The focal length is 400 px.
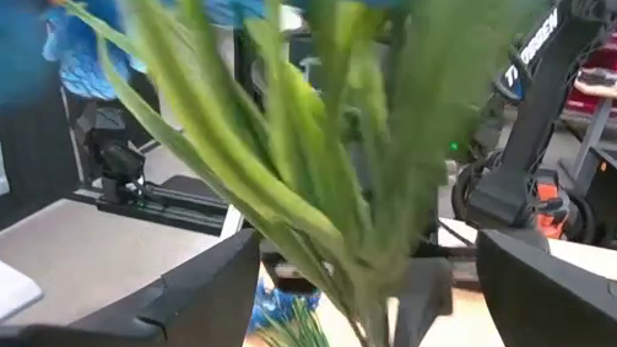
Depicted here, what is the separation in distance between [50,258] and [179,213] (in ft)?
5.203

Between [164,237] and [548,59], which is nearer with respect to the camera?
[548,59]

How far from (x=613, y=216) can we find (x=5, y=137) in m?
2.963

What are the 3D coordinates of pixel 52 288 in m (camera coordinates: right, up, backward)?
(-1.068, -0.482, -1.705)

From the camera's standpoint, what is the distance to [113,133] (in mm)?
634

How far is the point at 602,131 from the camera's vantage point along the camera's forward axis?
9.216ft

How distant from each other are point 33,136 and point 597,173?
2.957 meters

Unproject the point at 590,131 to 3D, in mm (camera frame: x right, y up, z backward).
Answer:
(1998, 296, -2661)

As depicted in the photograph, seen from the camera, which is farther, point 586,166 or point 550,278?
point 586,166

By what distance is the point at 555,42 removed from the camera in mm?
421

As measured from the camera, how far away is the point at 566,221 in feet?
5.915

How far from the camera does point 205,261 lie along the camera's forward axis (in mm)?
83

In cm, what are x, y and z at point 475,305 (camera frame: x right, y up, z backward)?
(23.0, -18.2, -52.7)

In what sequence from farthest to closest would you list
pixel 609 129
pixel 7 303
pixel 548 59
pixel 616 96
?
1. pixel 609 129
2. pixel 616 96
3. pixel 7 303
4. pixel 548 59

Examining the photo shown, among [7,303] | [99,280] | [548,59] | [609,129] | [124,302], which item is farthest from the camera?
[609,129]

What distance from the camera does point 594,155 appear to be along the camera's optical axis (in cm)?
208.4

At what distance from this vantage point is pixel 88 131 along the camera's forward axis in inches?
24.58

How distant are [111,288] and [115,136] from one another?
132.3 cm

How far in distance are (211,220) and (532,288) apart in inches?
24.21

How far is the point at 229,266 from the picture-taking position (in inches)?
3.24

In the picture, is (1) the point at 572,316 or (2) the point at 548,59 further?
(2) the point at 548,59

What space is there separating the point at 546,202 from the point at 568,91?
1.393 meters

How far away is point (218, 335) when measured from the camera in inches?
3.07
